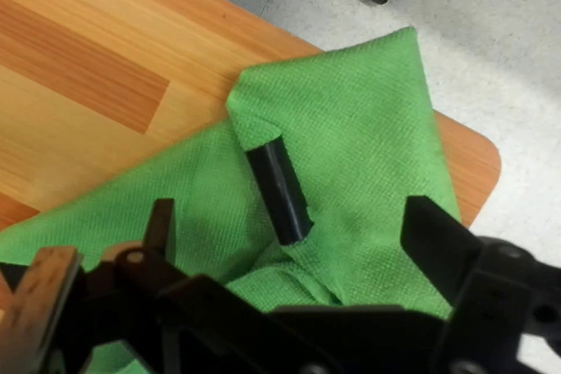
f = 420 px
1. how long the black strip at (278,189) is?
close to 2.0 inches
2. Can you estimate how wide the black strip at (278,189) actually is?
It measures about 0.8 inches.
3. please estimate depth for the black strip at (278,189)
About 8.0 inches from the camera.
